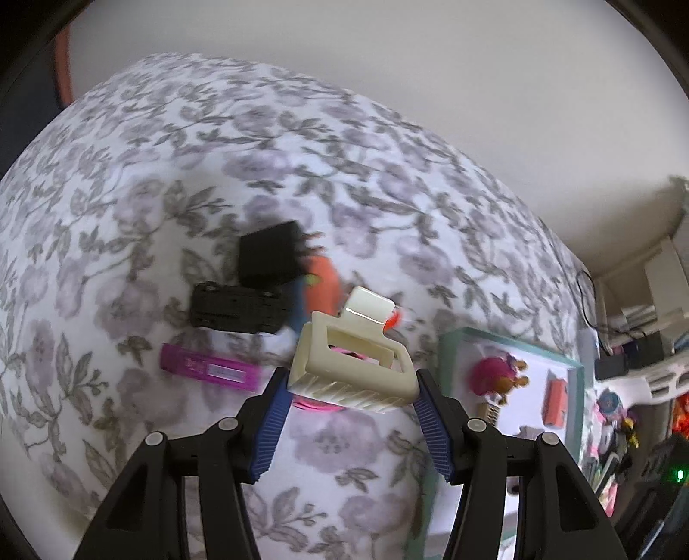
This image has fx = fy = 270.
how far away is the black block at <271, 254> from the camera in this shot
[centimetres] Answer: 18.0 cm
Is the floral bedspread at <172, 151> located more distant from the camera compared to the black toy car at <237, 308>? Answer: yes
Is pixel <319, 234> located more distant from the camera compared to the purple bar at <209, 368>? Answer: yes
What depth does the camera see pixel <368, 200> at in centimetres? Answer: 27.4 cm
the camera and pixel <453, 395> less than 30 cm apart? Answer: yes
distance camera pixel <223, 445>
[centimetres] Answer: 6.3 cm
